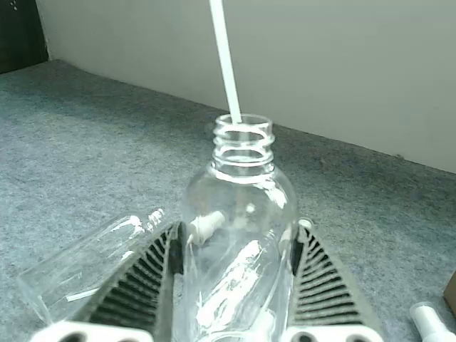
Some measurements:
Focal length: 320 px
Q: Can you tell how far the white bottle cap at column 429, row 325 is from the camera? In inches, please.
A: 8.5 inches
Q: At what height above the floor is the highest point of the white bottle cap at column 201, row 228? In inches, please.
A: 5.3 inches
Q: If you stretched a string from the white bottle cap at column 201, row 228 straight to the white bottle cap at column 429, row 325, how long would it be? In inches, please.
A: 7.5 inches
